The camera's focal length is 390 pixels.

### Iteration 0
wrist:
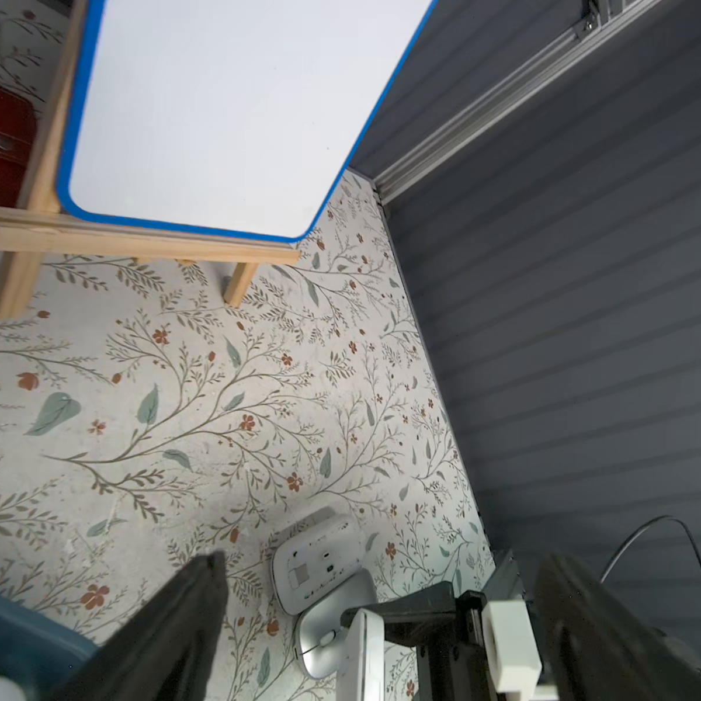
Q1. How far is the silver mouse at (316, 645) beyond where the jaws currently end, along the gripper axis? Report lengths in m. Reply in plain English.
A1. 0.133 m in the pointing direction.

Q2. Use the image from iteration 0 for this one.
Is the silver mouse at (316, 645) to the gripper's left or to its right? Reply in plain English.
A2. Left for the silver mouse at (316, 645).


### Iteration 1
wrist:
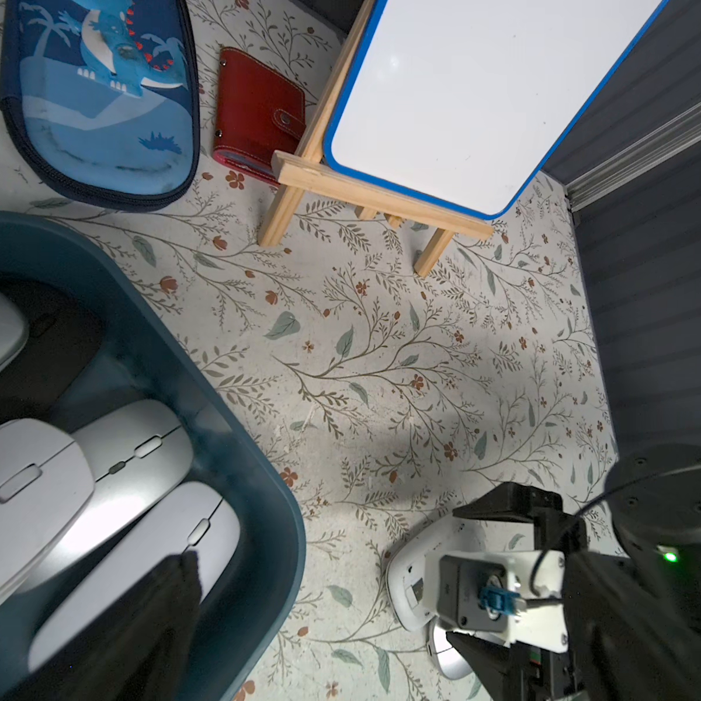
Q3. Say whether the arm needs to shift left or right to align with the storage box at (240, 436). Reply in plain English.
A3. It's left for the storage box at (240, 436).

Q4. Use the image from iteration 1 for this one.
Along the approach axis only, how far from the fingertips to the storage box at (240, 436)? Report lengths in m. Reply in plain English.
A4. That'd be 0.118 m.

